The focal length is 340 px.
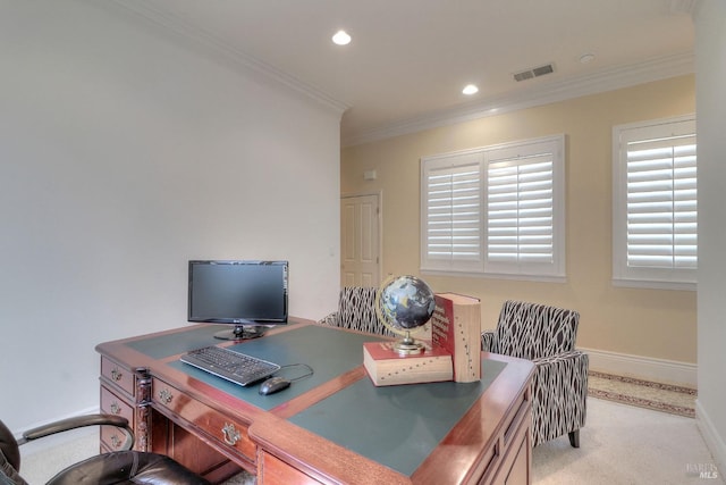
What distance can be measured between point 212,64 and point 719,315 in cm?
400

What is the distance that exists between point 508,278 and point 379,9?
311 cm

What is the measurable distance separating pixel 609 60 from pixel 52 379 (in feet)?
16.9

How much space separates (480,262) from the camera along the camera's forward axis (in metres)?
4.23

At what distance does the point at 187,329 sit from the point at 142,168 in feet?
4.39

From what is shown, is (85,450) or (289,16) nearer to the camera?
(85,450)

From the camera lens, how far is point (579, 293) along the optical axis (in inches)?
142

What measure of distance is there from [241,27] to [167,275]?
2.07 m

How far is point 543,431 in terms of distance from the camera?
1913 mm

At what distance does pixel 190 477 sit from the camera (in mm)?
1188

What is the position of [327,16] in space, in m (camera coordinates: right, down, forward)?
(-0.27, -1.73, 2.57)

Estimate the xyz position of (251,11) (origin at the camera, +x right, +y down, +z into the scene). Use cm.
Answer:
(-83, -172, 251)

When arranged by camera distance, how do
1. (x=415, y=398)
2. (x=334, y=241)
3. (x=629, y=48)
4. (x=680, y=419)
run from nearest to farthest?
(x=415, y=398) < (x=680, y=419) < (x=629, y=48) < (x=334, y=241)

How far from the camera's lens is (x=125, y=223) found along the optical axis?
242cm

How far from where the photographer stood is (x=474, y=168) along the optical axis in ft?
14.0

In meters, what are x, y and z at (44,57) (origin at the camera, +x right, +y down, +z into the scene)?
(-1.98, -1.15, 2.09)

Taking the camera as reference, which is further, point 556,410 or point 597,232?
point 597,232

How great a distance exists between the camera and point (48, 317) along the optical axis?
211 cm

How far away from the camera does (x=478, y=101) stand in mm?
4121

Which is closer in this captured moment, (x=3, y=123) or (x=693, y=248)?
(x=3, y=123)

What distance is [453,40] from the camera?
288 centimetres

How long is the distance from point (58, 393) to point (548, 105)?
5.03 metres

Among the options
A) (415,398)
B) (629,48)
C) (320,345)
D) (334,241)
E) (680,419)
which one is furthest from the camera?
(334,241)
